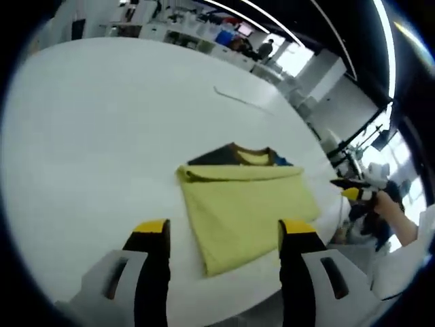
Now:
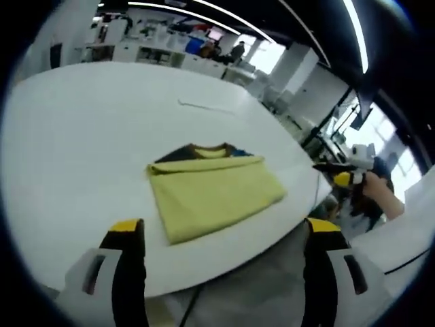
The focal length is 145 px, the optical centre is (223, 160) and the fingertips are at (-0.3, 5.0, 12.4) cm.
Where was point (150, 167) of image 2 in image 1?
[183, 171]
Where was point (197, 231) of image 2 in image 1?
[235, 258]
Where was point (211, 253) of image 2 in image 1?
[248, 283]
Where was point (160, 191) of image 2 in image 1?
[196, 207]
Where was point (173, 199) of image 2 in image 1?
[212, 218]
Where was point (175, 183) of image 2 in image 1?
[212, 195]
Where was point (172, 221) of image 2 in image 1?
[208, 245]
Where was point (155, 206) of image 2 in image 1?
[187, 219]
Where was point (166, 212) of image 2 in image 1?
[202, 232]
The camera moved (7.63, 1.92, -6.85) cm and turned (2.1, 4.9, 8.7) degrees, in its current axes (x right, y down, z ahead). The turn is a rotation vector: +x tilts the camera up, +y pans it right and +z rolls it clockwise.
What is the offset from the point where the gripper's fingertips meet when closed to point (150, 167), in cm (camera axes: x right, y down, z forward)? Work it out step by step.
Same point in image 1: (183, 171)
Lens distortion: too large to triangulate
Depth ≈ 27.9 cm
Right of the camera ≈ -15.5 cm
Down from the camera ≈ 1.6 cm
Offset = (right, down, depth) - fingertips = (-15.5, 1.6, 27.9) - (-0.3, 5.0, 12.4) = (-15.2, -3.4, 15.5) cm
Between the fingers? no
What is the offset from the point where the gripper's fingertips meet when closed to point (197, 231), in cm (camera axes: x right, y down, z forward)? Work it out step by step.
Same point in image 1: (235, 258)
Lens distortion: too large to triangulate
Depth ≈ 23.5 cm
Right of the camera ≈ -4.6 cm
Down from the camera ≈ 12.8 cm
Offset = (right, down, depth) - fingertips = (-4.6, 12.8, 23.5) - (-0.3, 5.0, 12.4) = (-4.3, 7.8, 11.1) cm
Between the fingers? no
